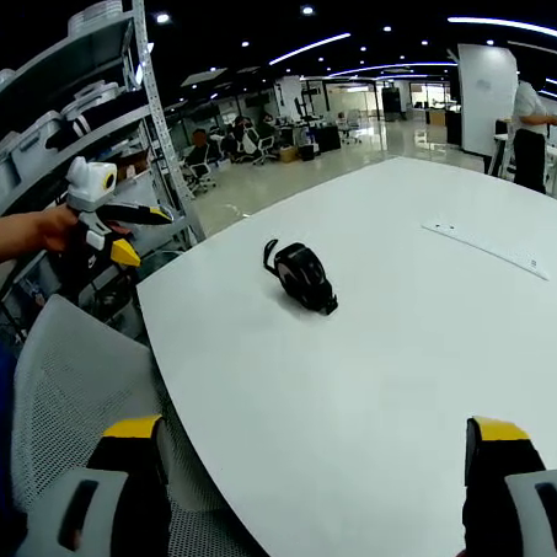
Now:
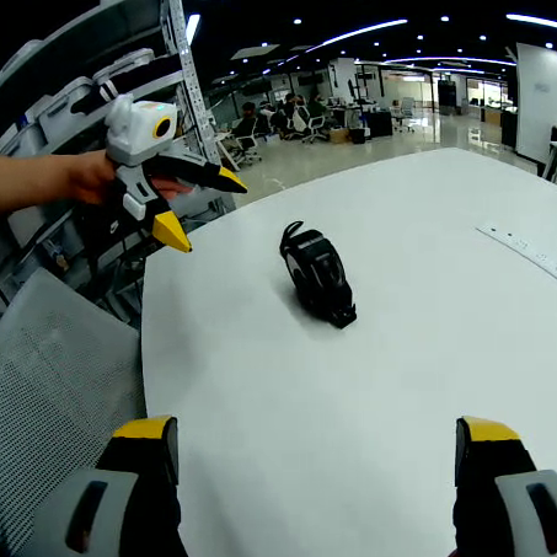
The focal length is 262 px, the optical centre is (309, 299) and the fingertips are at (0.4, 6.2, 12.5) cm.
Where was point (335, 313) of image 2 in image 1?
[322, 304]
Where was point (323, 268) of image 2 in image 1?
[310, 269]
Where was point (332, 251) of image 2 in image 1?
[314, 256]
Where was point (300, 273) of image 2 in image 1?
[291, 276]
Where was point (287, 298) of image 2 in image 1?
[279, 298]
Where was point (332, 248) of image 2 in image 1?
[313, 255]
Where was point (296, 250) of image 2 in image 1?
[287, 259]
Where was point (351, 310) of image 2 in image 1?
[333, 300]
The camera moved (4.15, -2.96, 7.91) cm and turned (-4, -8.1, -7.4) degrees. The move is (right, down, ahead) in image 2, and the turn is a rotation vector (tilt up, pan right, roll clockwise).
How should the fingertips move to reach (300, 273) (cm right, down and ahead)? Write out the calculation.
Match in image 1: (291, 276)
Lens distortion: small
With the camera's turn undone = (291, 276) rotated by (4, 8.1, 7.4) degrees = (332, 258)
Parallax in x = 332 - 300 = 32 px
Pixels from centre = 332 - 309 = 23 px
Depth = (focal length * move right - pixels from centre * move ahead) / parallax = (262 * 4.15 - 23 * 7.91) / 32 = (1087.3 - 181.93) / 32 = 905.37 / 32 = 28.3 cm
Right of the camera = (x - centre x) * depth / focal length = (300 - 309) * 28.3 / 262 = -1.0 cm
Down from the camera = (y - centre y) * depth / focal length = (273 - 299) * 28.3 / 262 = -2.8 cm
From the fingertips = (right, down, depth) - fingertips = (-1.0, -2.8, 28.3) - (0.4, 6.2, 12.5) = (-1.4, -9.0, 15.8) cm
Between the fingers? no
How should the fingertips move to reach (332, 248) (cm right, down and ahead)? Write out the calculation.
Match in image 1: (313, 255)
Lens distortion: small
With the camera's turn undone = (313, 255) rotated by (4, 8.1, 7.4) degrees = (358, 239)
Parallax in x = 358 - 332 = 26 px
Pixels from centre = 358 - 309 = 49 px
Depth = (focal length * move right - pixels from centre * move ahead) / parallax = (262 * 4.15 - 49 * 7.91) / 26 = (1087.3 - 387.59) / 26 = 699.71 / 26 = 26.9 cm
Right of the camera = (x - centre x) * depth / focal length = (332 - 309) * 26.9 / 262 = 2.4 cm
Down from the camera = (y - centre y) * depth / focal length = (248 - 299) * 26.9 / 262 = -5.2 cm
From the fingertips = (right, down, depth) - fingertips = (2.4, -5.2, 26.9) - (0.4, 6.2, 12.5) = (2.0, -11.4, 14.4) cm
Between the fingers? no
